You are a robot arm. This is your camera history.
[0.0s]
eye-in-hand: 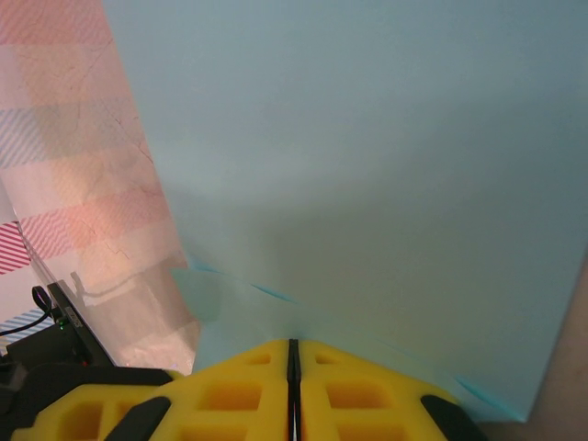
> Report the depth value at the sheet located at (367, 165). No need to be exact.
0.06 m
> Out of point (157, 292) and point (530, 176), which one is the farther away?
Point (157, 292)
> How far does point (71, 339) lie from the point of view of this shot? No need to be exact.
0.38 m
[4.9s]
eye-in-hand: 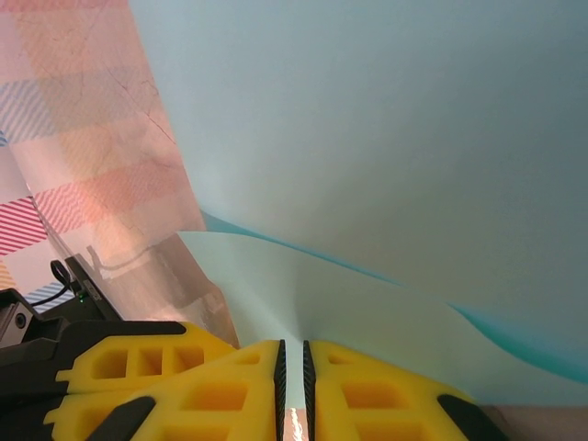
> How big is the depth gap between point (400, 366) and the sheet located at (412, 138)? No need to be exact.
0.02 m
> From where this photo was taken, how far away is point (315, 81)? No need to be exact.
0.06 m
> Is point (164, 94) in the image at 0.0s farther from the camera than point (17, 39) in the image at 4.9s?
Nope
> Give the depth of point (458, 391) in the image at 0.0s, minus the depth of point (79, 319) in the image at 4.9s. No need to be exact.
-0.32 m
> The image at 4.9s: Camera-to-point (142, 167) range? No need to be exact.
0.14 m
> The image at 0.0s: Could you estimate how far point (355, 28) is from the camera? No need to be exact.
0.05 m
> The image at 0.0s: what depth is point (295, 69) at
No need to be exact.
0.06 m
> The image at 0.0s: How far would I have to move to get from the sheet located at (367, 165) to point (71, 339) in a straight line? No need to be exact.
0.43 m
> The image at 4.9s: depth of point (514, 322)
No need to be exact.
0.05 m
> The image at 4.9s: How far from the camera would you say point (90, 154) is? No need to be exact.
0.19 m
